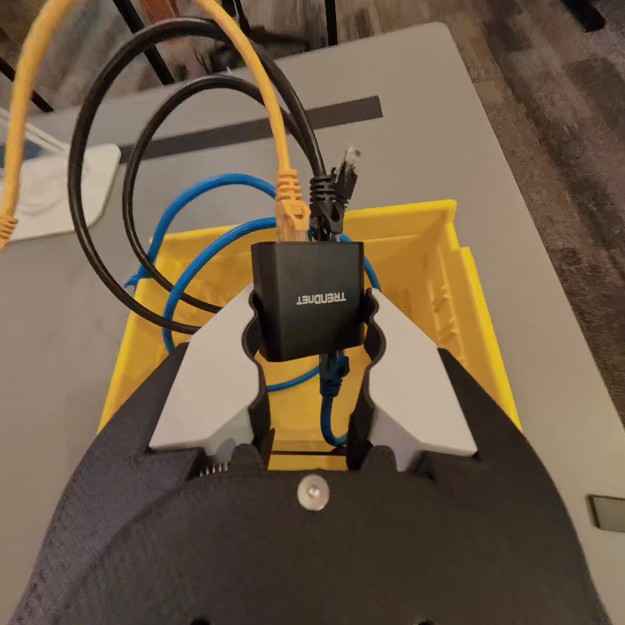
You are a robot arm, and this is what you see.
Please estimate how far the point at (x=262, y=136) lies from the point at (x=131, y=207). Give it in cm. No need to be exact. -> 29 centimeters
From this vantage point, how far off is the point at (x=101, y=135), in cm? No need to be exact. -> 44 centimeters
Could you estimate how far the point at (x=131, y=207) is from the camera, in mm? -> 153 millimeters
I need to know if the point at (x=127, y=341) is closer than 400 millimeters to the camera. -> yes
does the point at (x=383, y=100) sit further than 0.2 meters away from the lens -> yes
